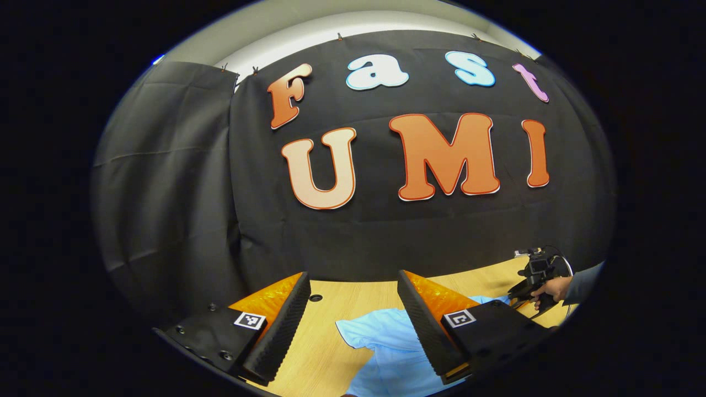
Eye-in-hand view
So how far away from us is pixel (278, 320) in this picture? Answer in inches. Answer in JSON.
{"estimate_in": 3}
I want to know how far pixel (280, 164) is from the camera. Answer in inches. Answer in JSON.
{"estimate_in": 27}
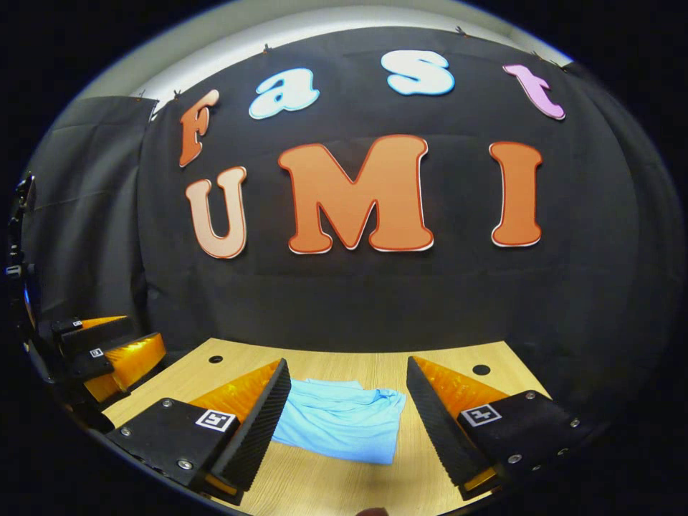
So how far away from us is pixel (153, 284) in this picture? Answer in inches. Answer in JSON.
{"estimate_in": 23}
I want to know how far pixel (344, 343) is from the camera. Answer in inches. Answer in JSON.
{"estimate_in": 26}
